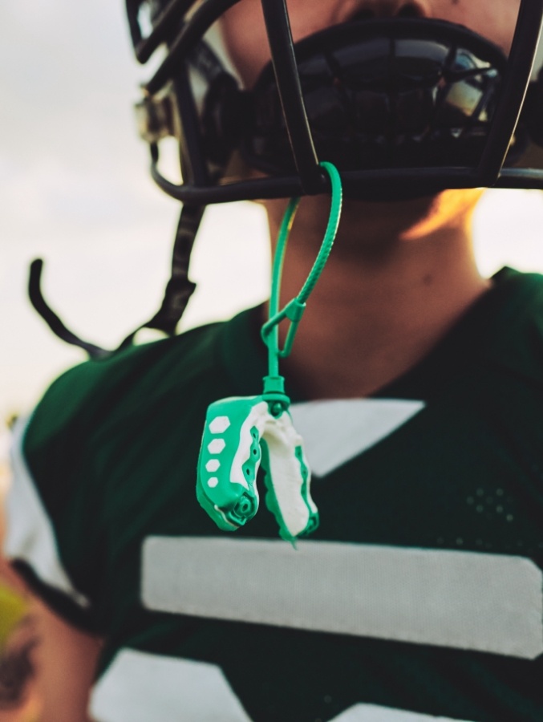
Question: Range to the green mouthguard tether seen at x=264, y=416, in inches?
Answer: About 18.1 inches

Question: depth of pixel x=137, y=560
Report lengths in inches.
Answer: About 25.6 inches

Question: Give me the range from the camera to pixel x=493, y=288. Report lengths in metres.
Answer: About 0.625 metres

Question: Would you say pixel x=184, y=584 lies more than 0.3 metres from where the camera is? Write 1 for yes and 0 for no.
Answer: 1

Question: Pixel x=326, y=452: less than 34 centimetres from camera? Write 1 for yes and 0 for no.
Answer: 0

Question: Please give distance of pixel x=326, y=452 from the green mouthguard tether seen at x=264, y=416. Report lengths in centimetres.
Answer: About 15.9 centimetres

